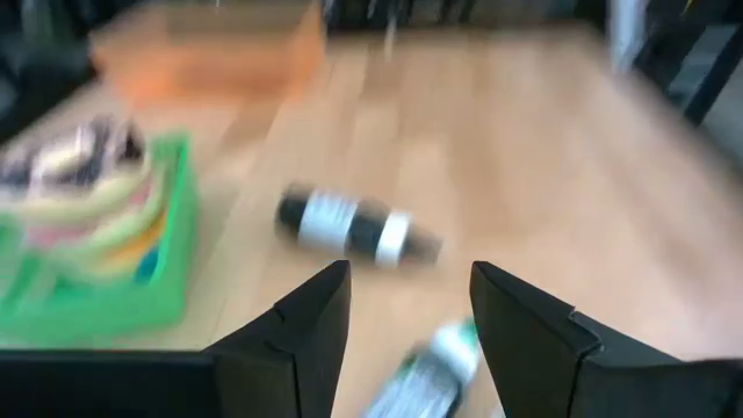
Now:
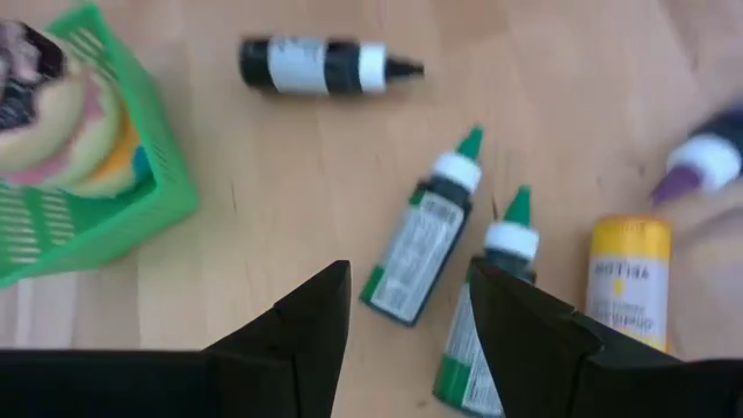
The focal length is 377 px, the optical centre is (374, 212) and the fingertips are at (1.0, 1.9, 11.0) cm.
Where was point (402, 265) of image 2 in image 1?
out of view
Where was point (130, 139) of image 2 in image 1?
[152, 238]
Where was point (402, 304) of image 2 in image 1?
out of view
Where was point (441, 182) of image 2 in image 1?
[435, 357]
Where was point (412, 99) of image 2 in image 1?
[418, 282]
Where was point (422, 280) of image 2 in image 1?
out of view
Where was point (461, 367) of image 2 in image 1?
out of view
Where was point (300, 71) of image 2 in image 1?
[328, 221]
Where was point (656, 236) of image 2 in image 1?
out of view
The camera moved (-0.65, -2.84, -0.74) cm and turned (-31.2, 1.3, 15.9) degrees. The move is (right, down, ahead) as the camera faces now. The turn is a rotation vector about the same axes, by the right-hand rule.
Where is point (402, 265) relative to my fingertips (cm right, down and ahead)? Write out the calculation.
In image 1: out of view, so can't triangulate
Estimated depth ≈ 20.2 cm
Right of the camera = (x - centre x) × depth / focal length = (402 - 374) × 20.2 / 377 = 1.5 cm
Down from the camera = (y - centre y) × depth / focal length = (265 - 212) × 20.2 / 377 = 2.8 cm
From the fingertips = (right, down, depth) - fingertips = (1.5, 2.8, 20.2) - (1.0, 1.9, 11.0) = (0.5, 0.9, 9.2) cm
Would the fingertips close on that exact spot? no
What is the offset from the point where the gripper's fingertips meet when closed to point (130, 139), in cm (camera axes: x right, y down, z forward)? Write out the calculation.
In image 1: (152, 238)
Lens distortion: small
Corrected for the turn = (152, 238) rotated by (31.2, -1.3, -15.9) degrees = (111, 91)
Shift in y = 91 - 139 = -48 px
Pixels from centre = 91 - 212 = -121 px
Depth = (focal length × move down - pixels from centre × move ahead) / shift = (377 × (-2.84) - (-121) × (-0.74)) / (-48) = (-1070.68 - 89.54) / (-48) = -1160.22 / (-48) = 24.2 cm
Right of the camera ≈ -15.9 cm
Down from the camera ≈ -4.7 cm
From the fingertips = (right, down, depth) - fingertips = (-15.9, -4.7, 24.2) - (1.0, 1.9, 11.0) = (-16.9, -6.6, 13.2) cm
Would the fingertips close on that exact spot? no
